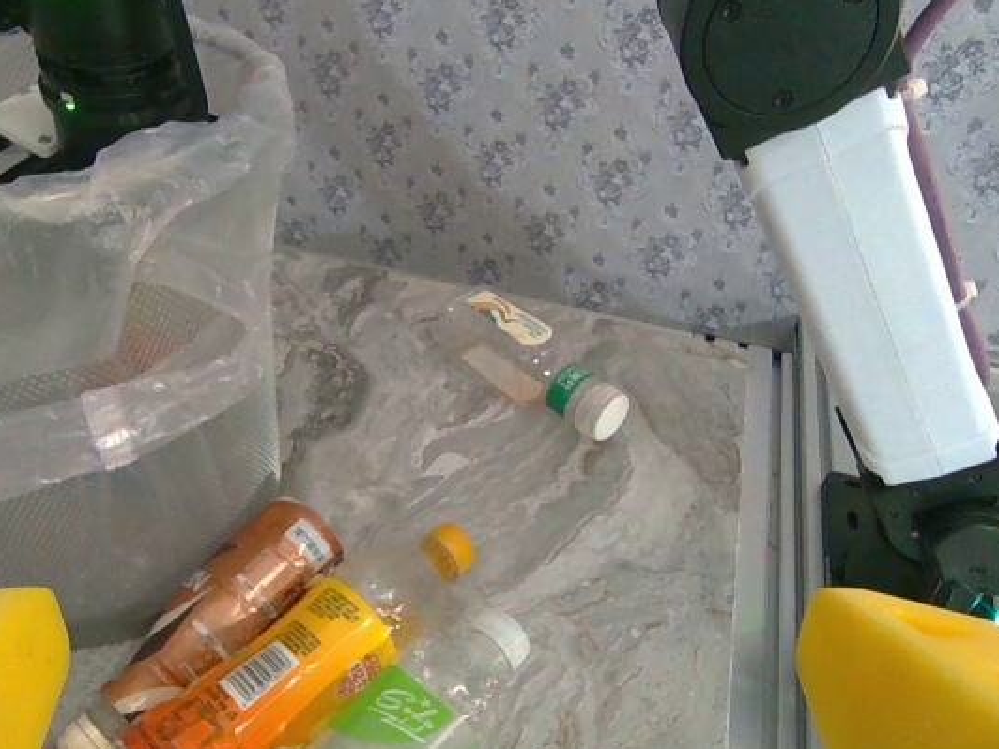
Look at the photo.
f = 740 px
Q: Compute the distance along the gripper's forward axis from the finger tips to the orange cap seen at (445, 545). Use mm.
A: ~263 mm.
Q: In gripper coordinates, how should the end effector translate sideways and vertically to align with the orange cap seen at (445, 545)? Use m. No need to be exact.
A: Right 0.01 m and down 0.21 m.
